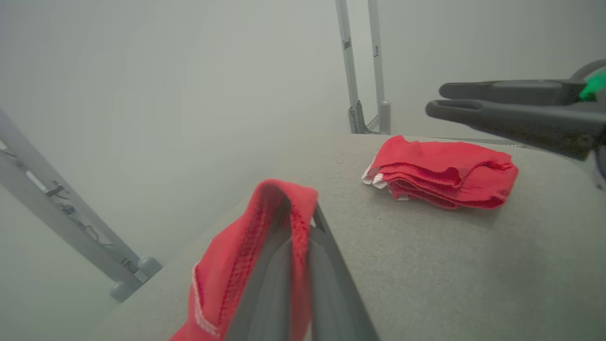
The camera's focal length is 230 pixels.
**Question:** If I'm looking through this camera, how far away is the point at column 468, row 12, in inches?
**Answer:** about 25.2 inches

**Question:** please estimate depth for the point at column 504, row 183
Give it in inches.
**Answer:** about 10.2 inches

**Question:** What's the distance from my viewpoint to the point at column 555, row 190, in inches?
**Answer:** about 10.9 inches

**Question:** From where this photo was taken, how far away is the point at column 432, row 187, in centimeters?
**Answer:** about 27.5 centimeters

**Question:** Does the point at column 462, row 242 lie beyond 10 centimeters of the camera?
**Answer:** yep

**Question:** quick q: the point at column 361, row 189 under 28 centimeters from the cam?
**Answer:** nope

